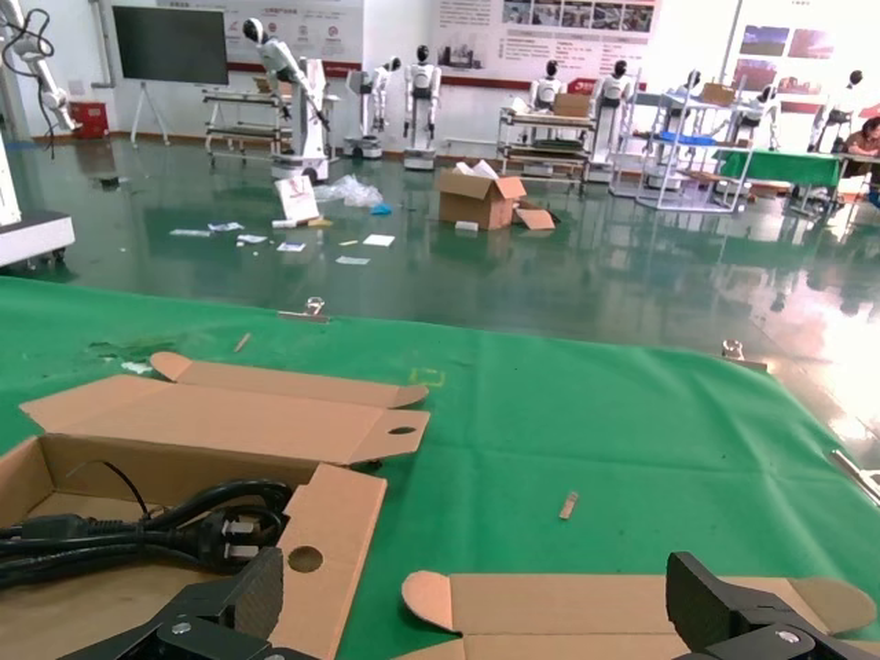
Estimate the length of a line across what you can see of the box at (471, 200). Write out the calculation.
True size: about 55.5 cm
Edge pixels: (440, 197), (511, 204)
Size in pixels = sqrt((511 - 440)^2 + (204 - 197)^2) = 71 px
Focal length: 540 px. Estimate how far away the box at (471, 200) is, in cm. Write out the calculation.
Depth = focal length * true size / size in pixels = 540 * 55.5 / 71 = 422.1 cm
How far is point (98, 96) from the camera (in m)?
5.686
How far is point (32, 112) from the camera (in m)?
4.989
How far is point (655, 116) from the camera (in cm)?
551.5
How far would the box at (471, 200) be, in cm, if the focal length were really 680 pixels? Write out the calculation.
Depth = focal length * true size / size in pixels = 680 * 55.5 / 71 = 531.5 cm
